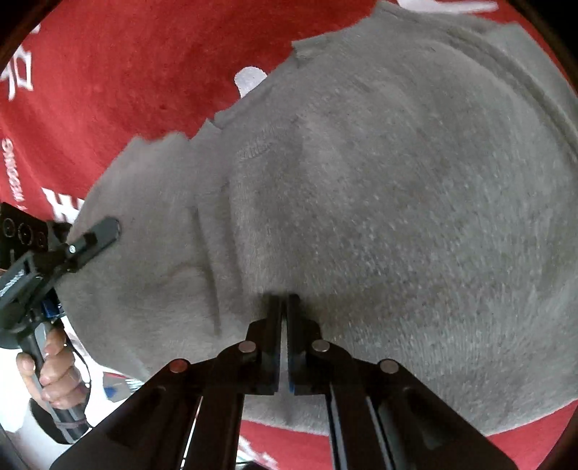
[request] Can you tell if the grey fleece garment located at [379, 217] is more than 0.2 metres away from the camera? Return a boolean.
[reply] false
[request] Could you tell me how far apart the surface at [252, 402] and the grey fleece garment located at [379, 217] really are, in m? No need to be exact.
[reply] 0.12 metres
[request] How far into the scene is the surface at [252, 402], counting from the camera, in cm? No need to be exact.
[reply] 10 centimetres
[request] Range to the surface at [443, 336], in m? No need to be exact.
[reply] 0.07 metres
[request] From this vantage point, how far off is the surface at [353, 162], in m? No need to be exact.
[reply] 0.10 metres
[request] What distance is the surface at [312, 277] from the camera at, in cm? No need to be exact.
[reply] 11 centimetres
